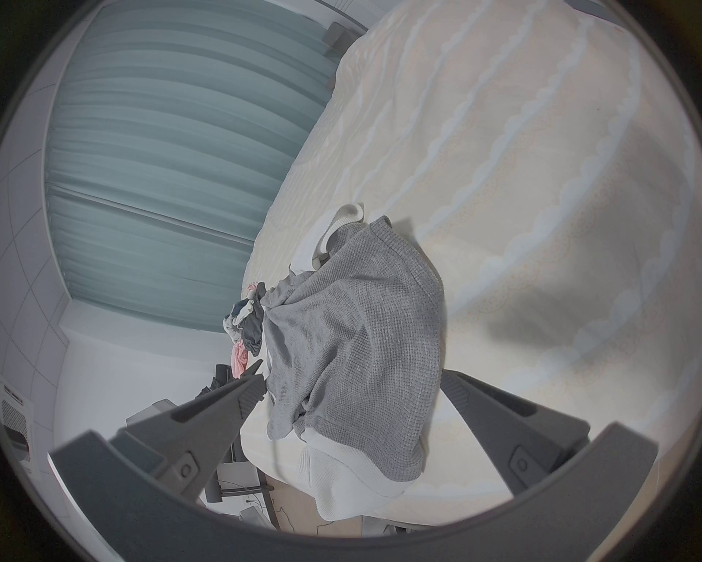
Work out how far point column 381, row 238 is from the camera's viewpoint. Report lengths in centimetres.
19.5 centimetres
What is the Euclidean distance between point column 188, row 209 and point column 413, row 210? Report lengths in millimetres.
1724 millimetres
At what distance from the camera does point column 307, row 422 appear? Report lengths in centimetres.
25.0 centimetres
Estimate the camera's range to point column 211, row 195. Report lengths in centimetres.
117.2 centimetres
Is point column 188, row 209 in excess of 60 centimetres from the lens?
yes
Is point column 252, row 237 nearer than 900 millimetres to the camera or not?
no
